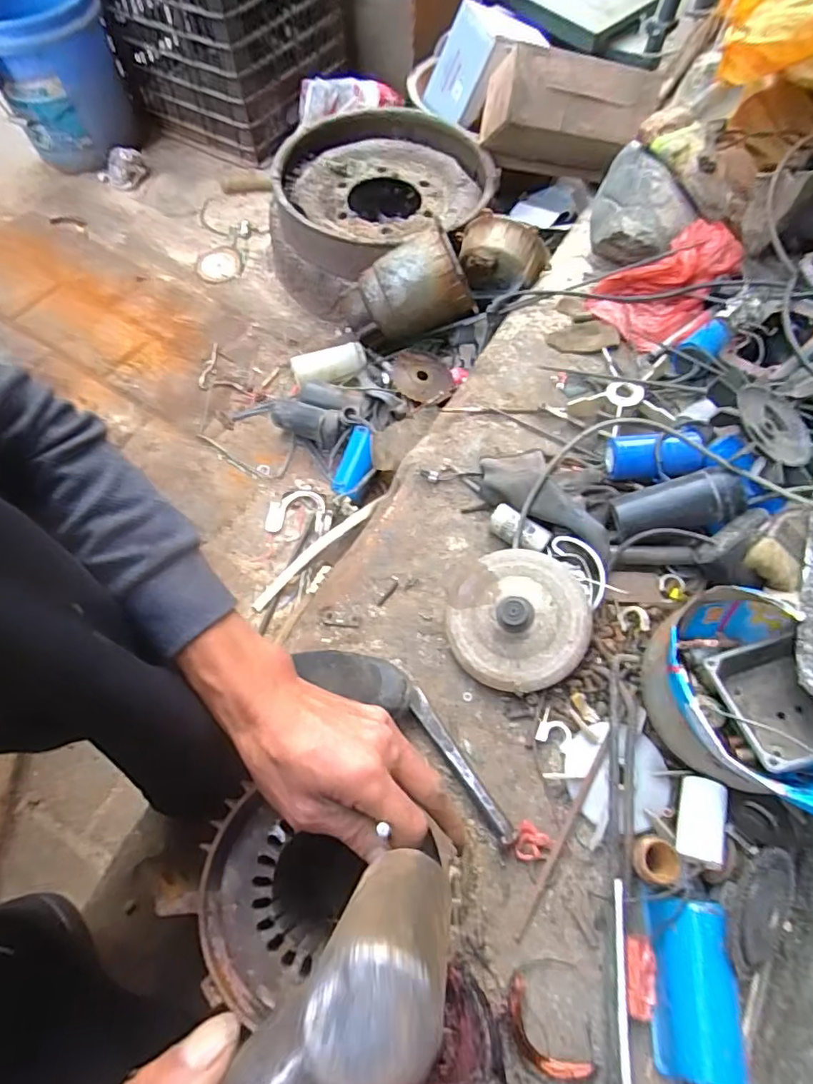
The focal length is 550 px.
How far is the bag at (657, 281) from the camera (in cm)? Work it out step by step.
Edges: (599, 320), (734, 235)
True size ≈ 21.9 cm
Apparent size = √((734 - 599)² + (320 - 235)²) = 160 px
Depth = focal length × true size / apparent size = 550 × 21.9 / 160 = 75.3 cm
